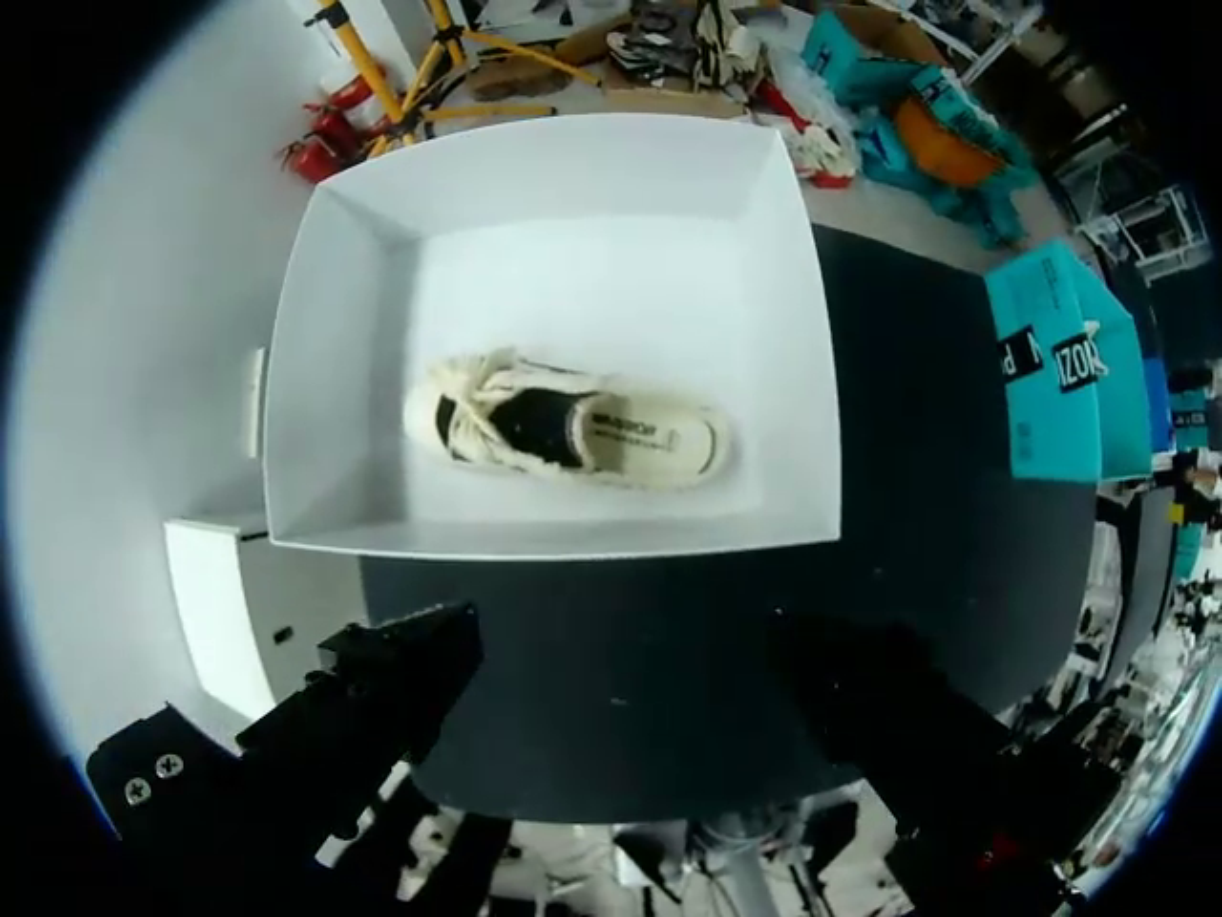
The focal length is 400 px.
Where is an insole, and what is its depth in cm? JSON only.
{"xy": [642, 438], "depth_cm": 31.7}
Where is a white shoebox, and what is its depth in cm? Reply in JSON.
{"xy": [638, 247], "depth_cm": 33.7}
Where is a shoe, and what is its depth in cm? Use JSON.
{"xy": [499, 409], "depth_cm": 27.5}
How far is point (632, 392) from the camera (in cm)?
30.9
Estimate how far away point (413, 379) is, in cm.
33.7
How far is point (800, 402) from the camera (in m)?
0.249
